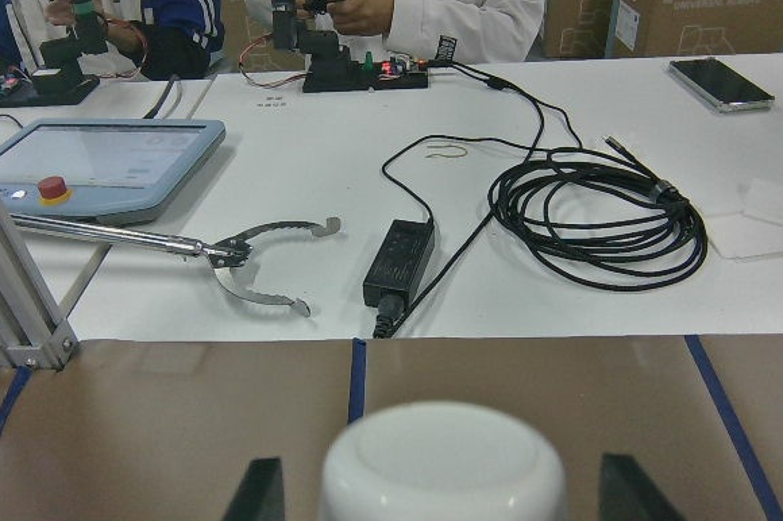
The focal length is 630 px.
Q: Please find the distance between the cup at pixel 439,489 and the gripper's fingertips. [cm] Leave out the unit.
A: 5.4
